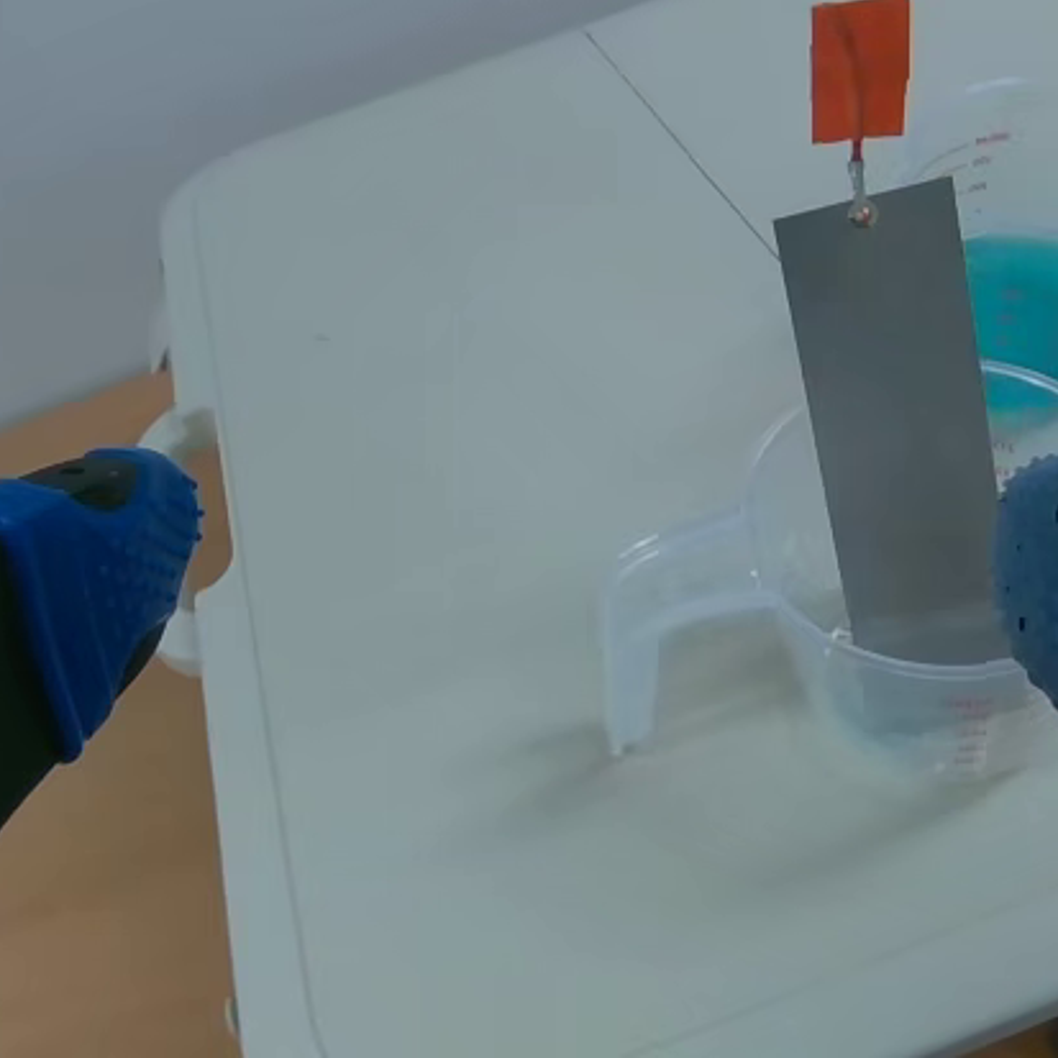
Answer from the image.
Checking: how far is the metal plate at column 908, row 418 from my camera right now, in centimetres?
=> Approximately 26.1 centimetres
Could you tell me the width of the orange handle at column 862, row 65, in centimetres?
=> Approximately 2.1 centimetres
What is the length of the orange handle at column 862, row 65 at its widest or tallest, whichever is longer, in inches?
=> Approximately 1.2 inches
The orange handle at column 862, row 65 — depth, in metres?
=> Approximately 0.224 metres
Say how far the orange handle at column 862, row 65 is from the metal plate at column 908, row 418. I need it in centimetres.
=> Approximately 9.0 centimetres
